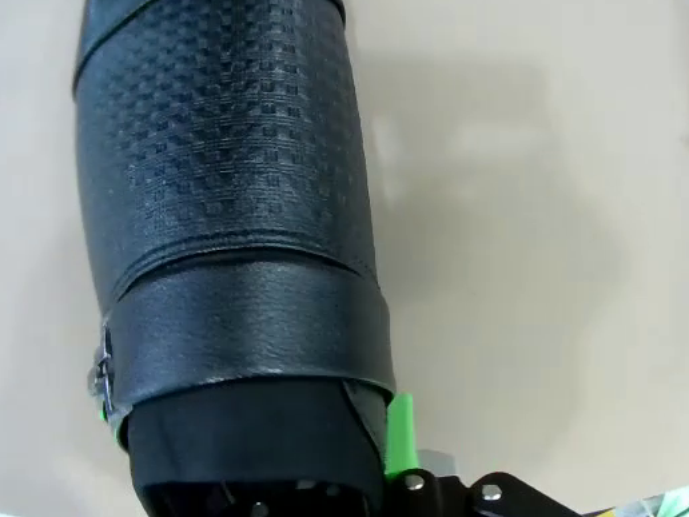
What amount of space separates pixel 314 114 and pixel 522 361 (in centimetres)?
13.1

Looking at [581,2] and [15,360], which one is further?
[15,360]

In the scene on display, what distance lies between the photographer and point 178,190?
10.1 centimetres

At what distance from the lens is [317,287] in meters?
0.103

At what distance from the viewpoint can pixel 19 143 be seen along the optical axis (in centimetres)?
16.3

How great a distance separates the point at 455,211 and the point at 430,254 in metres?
0.018

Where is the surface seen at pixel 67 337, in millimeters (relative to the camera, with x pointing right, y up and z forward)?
(-122, -32, 187)

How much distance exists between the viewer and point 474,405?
190 mm

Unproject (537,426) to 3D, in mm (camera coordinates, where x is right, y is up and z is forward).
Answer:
(85, -74, 193)

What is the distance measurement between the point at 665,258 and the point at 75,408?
0.889ft

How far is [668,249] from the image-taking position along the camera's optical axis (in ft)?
0.551

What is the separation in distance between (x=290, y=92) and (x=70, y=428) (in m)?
0.195

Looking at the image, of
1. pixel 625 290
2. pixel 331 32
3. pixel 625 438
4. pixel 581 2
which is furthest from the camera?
pixel 625 438

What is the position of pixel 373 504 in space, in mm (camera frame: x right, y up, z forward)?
(6, -54, 97)

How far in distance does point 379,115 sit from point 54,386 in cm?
18.7

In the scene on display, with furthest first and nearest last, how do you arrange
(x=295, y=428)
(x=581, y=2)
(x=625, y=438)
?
(x=625, y=438), (x=581, y=2), (x=295, y=428)

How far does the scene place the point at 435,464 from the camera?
7.84 inches

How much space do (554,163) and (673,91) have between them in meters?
0.061

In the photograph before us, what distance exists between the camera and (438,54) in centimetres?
15.2

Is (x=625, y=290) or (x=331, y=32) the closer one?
(x=331, y=32)

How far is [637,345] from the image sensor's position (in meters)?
0.180

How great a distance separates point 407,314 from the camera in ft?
0.587
